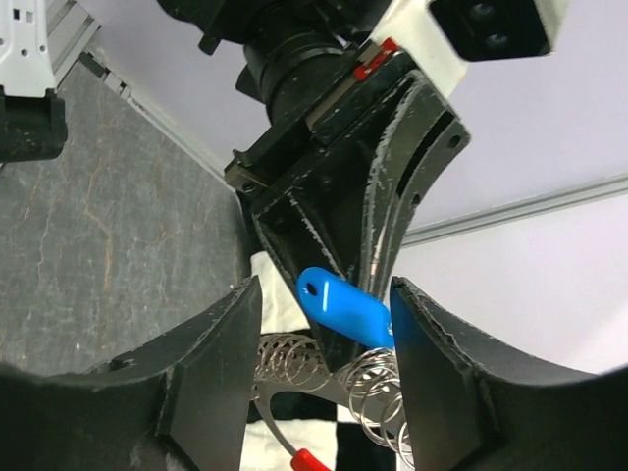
> In this picture, how far from the camera is pixel (236, 226) (m)? No need to be exact.
0.82 m.
> which one closer to camera, pixel (453, 284) or pixel (157, 97)?
Pixel (157, 97).
> Depth to pixel (130, 243), please. In m, please. No need to be exact.
0.62 m.
> From the camera's point of view, which is nearer: pixel (393, 287) or pixel (364, 198)?
Pixel (393, 287).
> Distance of pixel (560, 216) from the lens (m)? No need to be exact.
0.86 m.
> how far is pixel (130, 243) from pixel (364, 198) in real life
In m, please. No need to be exact.
0.53 m.
